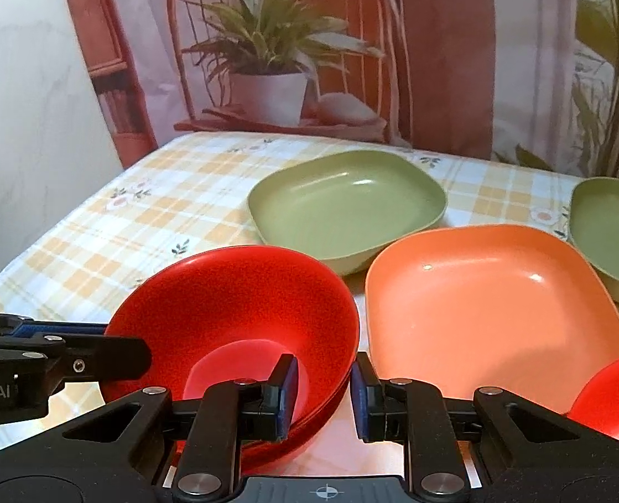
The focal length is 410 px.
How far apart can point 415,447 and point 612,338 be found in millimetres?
191

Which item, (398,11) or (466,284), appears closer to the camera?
(466,284)

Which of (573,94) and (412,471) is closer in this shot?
(412,471)

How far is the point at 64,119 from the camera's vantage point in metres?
0.908

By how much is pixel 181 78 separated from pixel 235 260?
59.5 centimetres

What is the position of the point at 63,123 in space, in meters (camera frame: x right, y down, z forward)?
(-0.635, -0.336, 0.910)

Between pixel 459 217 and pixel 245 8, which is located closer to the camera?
pixel 459 217

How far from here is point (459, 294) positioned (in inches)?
10.16

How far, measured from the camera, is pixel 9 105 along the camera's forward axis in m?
0.794

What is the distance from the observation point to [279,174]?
0.378m

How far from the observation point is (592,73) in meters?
0.350

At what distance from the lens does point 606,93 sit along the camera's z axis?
352mm

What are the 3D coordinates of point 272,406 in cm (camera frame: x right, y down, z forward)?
(-0.9, 3.6, 9.2)

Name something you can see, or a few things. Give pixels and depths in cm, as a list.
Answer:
- printed backdrop (285, 17): 50.8 cm
- orange plate (490, 315): 24.1 cm

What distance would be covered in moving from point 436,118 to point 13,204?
40.21 inches

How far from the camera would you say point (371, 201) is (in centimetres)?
36.2

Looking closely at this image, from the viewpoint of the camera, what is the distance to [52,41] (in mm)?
795

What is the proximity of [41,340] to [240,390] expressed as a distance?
65mm
